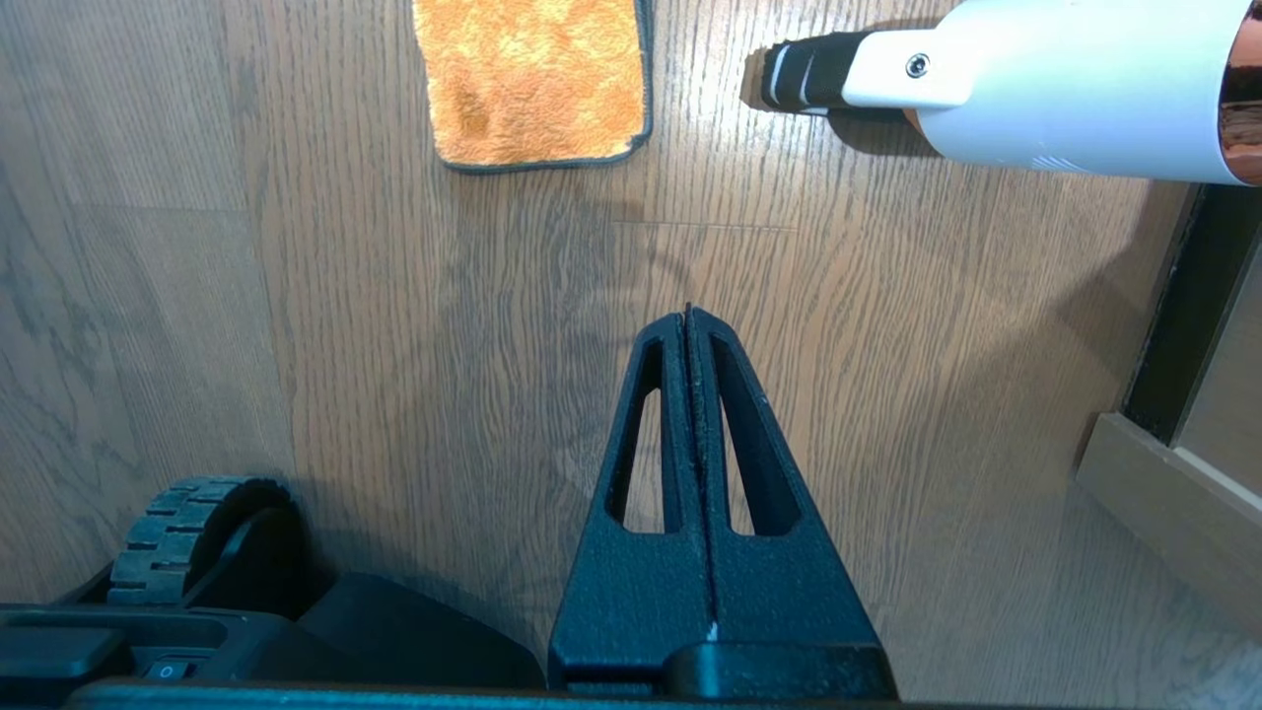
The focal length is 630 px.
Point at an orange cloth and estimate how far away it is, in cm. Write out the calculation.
Position in the image: (536, 72)
Opposite edges: (428, 84), (644, 79)
Size in the image = √((644 − 428)² + (84 − 79)²) = 216 px
Actual size ≈ 13.7 cm
Depth = focal length × actual size ÷ size in the image = 630 × 13.7 ÷ 216 = 40.0 cm
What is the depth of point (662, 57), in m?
0.391
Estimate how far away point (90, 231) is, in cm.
44.7
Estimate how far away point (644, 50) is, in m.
0.388
